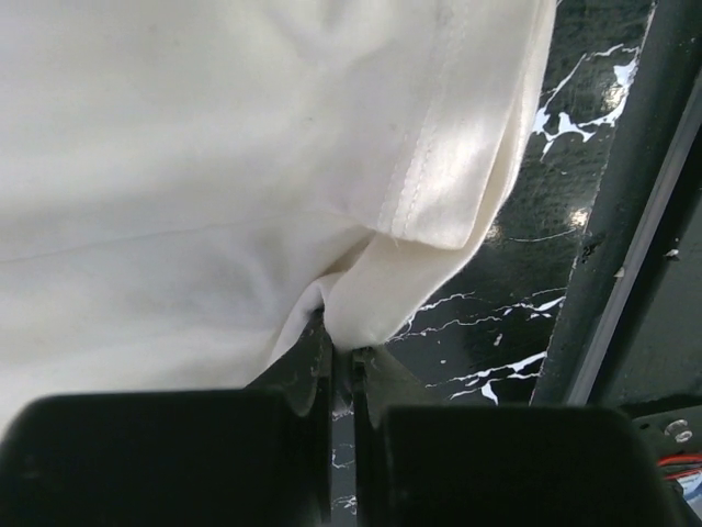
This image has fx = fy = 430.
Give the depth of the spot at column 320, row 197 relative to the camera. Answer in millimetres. 131
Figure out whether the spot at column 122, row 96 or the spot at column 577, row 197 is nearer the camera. spot at column 122, row 96
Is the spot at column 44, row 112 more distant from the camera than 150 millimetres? No
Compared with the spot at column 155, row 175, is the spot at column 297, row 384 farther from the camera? No
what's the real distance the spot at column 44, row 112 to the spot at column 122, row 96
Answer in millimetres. 18
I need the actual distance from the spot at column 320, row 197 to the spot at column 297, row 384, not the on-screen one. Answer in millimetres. 64
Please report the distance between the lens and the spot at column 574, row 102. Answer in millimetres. 132
